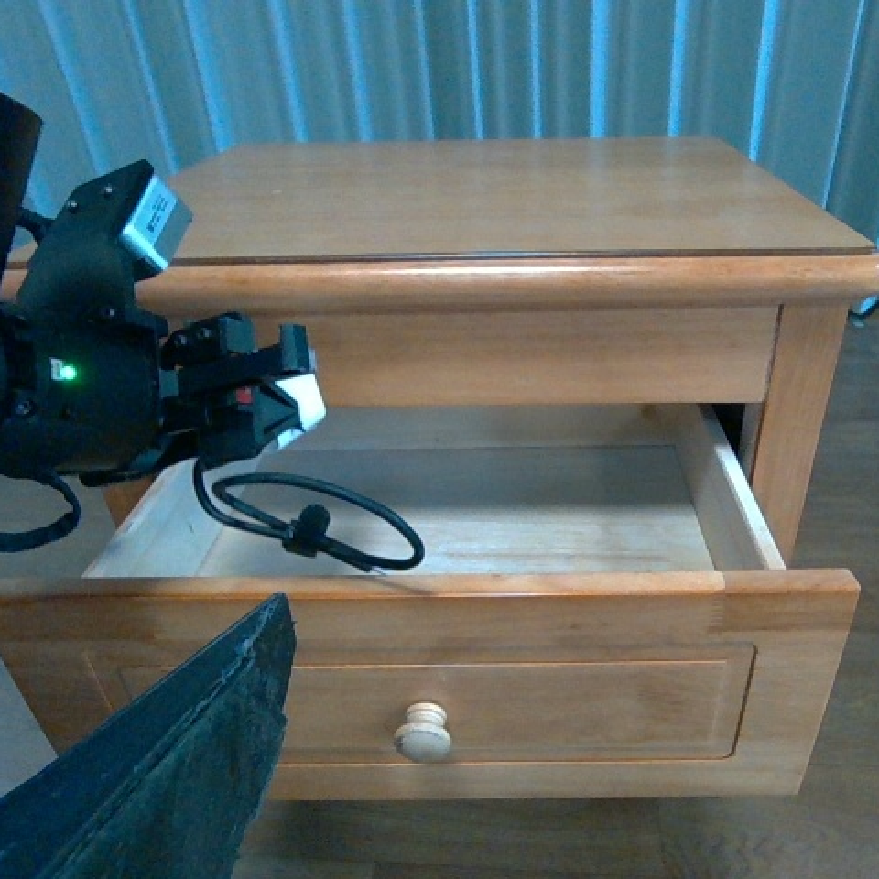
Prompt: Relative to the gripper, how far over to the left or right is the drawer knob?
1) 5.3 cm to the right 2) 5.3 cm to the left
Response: 2) 5.3 cm to the left

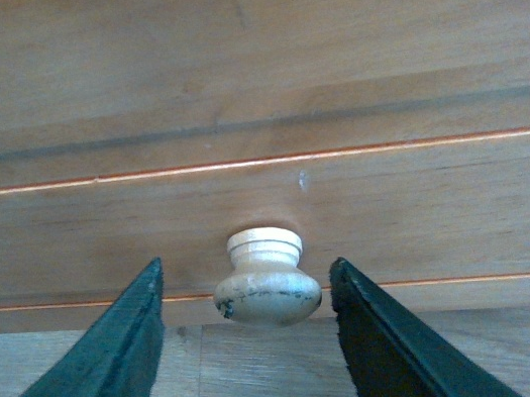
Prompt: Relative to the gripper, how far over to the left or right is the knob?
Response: 0.5 cm to the right.

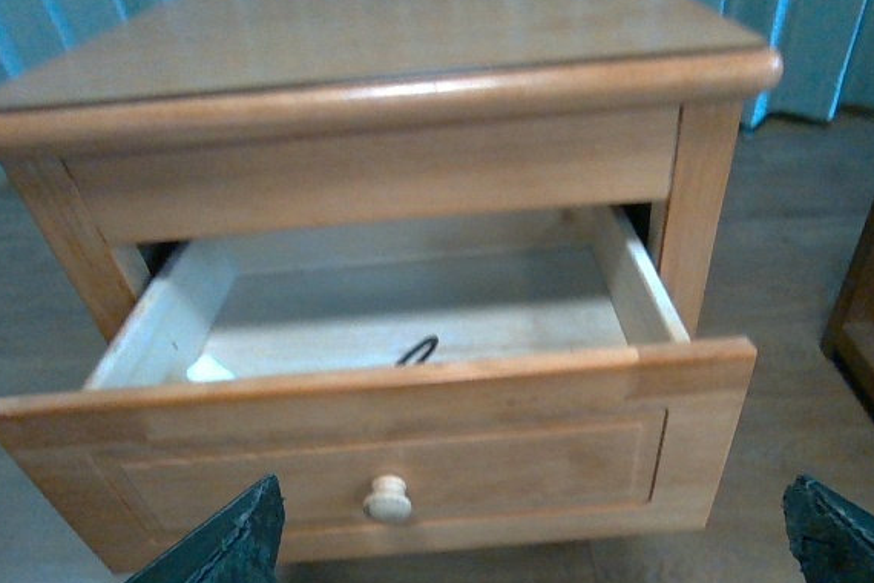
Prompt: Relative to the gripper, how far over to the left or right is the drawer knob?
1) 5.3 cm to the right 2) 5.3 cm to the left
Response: 2) 5.3 cm to the left

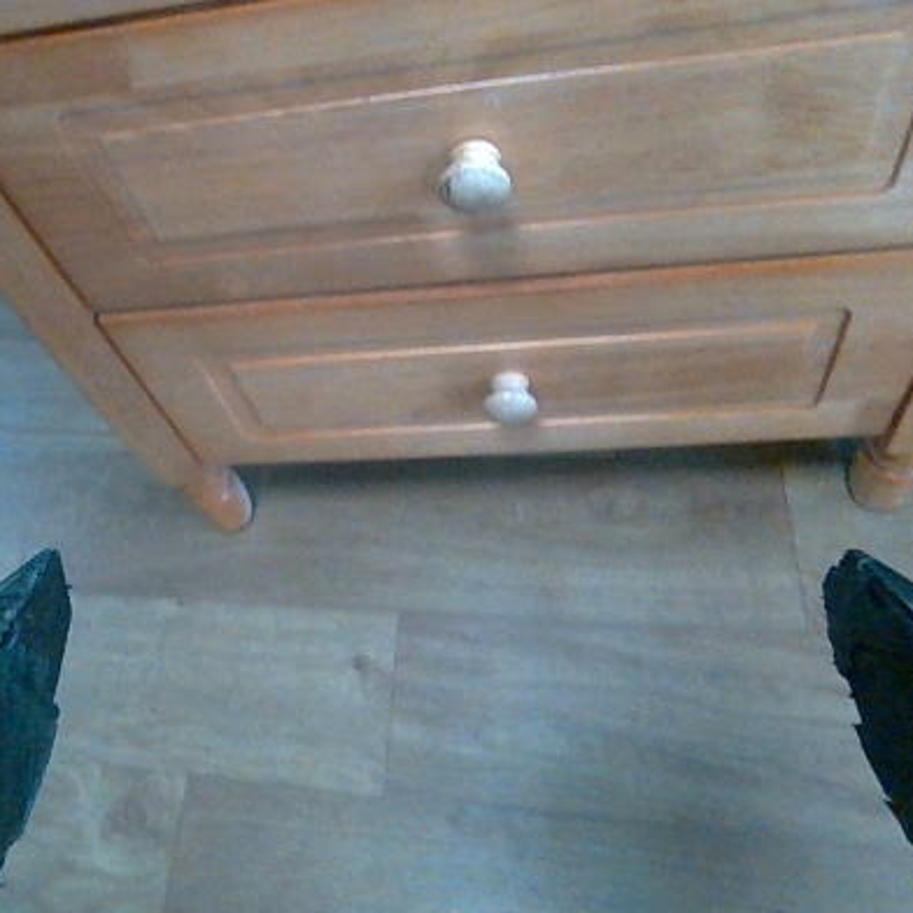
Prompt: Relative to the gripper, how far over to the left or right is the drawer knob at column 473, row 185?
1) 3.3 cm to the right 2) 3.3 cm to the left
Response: 1) 3.3 cm to the right

